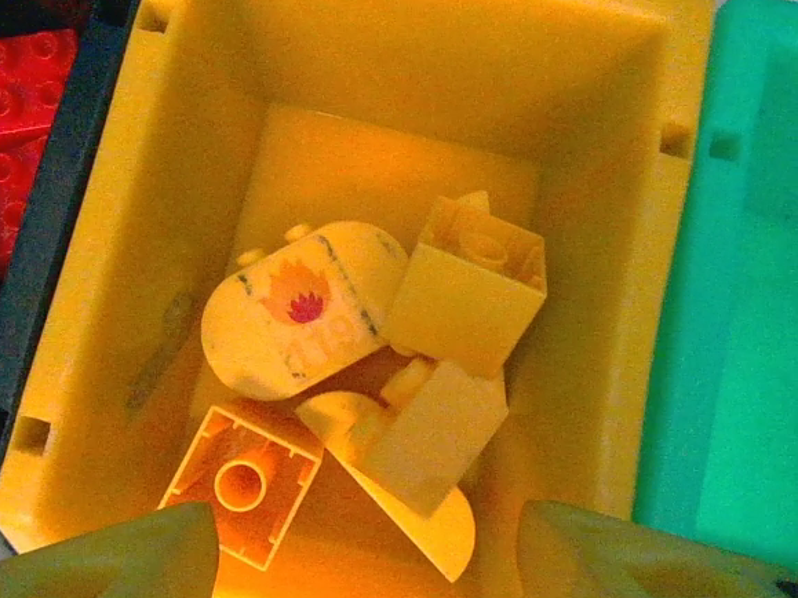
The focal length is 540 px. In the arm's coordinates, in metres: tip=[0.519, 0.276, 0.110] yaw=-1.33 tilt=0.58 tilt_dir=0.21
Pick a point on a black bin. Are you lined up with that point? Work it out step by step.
Black bin: at (42, 296)
Where the gripper would land: (363, 492)
Offset right in the image: about -0.065 m
Offset up in the image: about 0.043 m
Image right, in the arm's axes = (cos(yaw), sin(yaw)) = (cos(-1.33), sin(-1.33)) = (0.238, -0.971)
Image up, in the arm's axes = (-sin(yaw), cos(yaw)) = (0.971, 0.238)
Move = offset right * image right + offset up * image up = -0.065 * (0.238, -0.971) + 0.043 * (0.971, 0.238) = (0.026, 0.073) m
Goal = tip + move = (0.519, 0.276) + (0.026, 0.073) = (0.545, 0.349) m
Distance to move = sqrt(0.026^2 + 0.073^2) = 0.077 m
Lined up (within 0.02 m)? 0.077 >= 0.02, so no
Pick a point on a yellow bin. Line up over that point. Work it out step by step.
Yellow bin: at (372, 61)
Where the gripper would land: (363, 492)
Offset right in the image: about 0.004 m
Offset up in the image: about 0.115 m
Image right, in the arm's axes = (cos(yaw), sin(yaw)) = (cos(-1.33), sin(-1.33)) = (0.238, -0.971)
Image up, in the arm's axes = (-sin(yaw), cos(yaw)) = (0.971, 0.238)
Move = offset right * image right + offset up * image up = 0.004 * (0.238, -0.971) + 0.115 * (0.971, 0.238) = (0.113, 0.023) m
Goal = tip + move = (0.519, 0.276) + (0.113, 0.023) = (0.632, 0.299) m
Distance to move = sqrt(0.113^2 + 0.023^2) = 0.115 m
Lined up already (within 0.02 m)? 0.115 >= 0.02, so no
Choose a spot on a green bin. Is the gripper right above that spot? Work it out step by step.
Green bin: at (729, 267)
Where the gripper would land: (363, 492)
Offset right in the image: about 0.074 m
Offset up in the image: about 0.048 m
Image right, in the arm's axes = (cos(yaw), sin(yaw)) = (cos(-1.33), sin(-1.33)) = (0.238, -0.971)
Image up, in the arm's axes = (-sin(yaw), cos(yaw)) = (0.971, 0.238)
Move = offset right * image right + offset up * image up = 0.074 * (0.238, -0.971) + 0.048 * (0.971, 0.238) = (0.064, -0.060) m
Goal = tip + move = (0.519, 0.276) + (0.064, -0.060) = (0.583, 0.216) m
Distance to move = sqrt(0.064^2 + (-0.060)^2) = 0.088 m
Lined up (within 0.02 m)? 0.088 >= 0.02, so no
